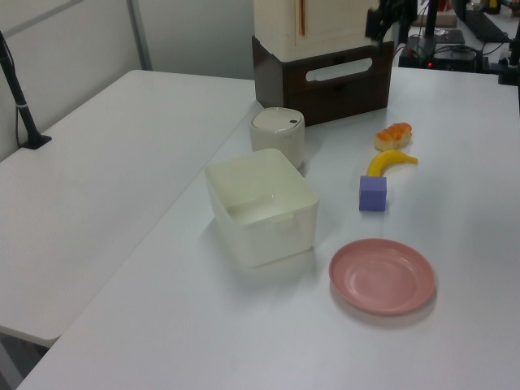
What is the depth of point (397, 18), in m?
1.06
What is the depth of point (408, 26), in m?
1.10
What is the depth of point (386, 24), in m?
1.04
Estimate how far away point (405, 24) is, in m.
1.10
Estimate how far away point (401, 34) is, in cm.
111.9
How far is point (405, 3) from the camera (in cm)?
105.7
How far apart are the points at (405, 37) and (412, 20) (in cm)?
3.8
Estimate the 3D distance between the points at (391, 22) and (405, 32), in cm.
8.3
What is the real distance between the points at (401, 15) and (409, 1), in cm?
4.0
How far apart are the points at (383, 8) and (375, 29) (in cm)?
4.8
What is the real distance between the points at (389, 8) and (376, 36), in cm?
6.1
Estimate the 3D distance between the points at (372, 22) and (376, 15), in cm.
1.6
